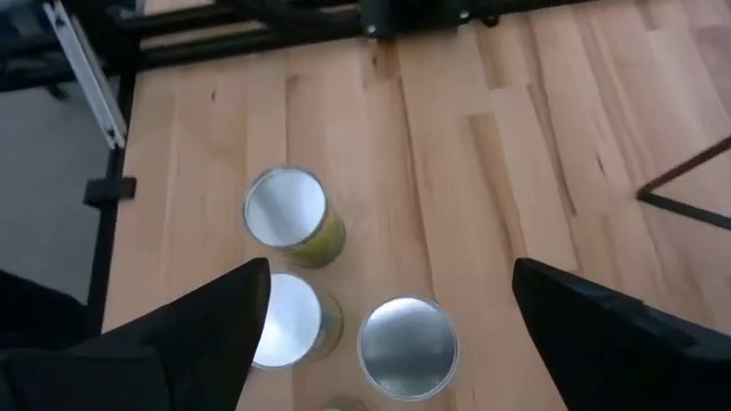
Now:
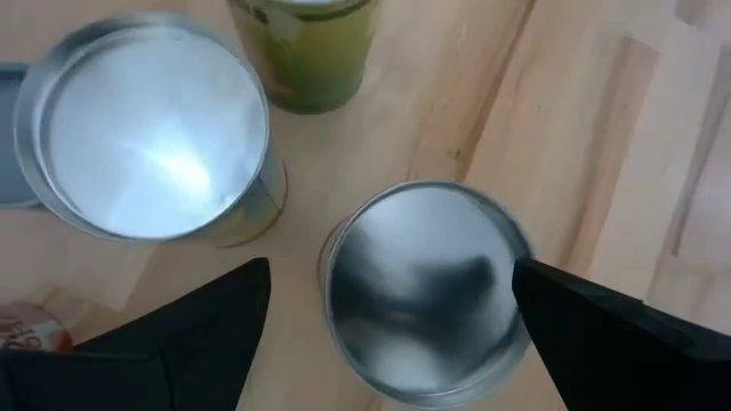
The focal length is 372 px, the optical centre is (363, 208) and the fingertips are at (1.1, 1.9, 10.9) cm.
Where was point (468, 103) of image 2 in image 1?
[406, 204]
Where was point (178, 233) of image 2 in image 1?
[299, 357]
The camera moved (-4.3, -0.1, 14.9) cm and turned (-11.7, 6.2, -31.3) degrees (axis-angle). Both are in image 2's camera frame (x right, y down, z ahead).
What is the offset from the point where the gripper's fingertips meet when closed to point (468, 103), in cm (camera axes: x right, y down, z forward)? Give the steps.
Same point in image 1: (406, 204)
Lens distortion: small
Corrected for the turn = (406, 204) rotated by (11.7, -6.2, 31.3) degrees = (384, 143)
Parallax in x = 384 - 468 = -84 px
Pixels from centre = 384 - 363 = 21 px
Depth = (focal length * move right - pixels from centre * move ahead) / parallax = (372 * (-4.3) - 21 * 14.9) / (-84) = (-1599.6 - 312.9) / (-84) = -1912.5 / (-84) = 22.8 cm
Right of the camera = (x - centre x) * depth / focal length = (468 - 363) * 22.8 / 372 = 6.4 cm
Down from the camera = (y - centre y) * depth / focal length = (103 - 208) * 22.8 / 372 = -6.4 cm
From the fingertips = (right, down, depth) - fingertips = (6.4, -6.4, 22.8) - (1.1, 1.9, 10.9) = (5.3, -8.3, 11.9) cm
Between the fingers? no
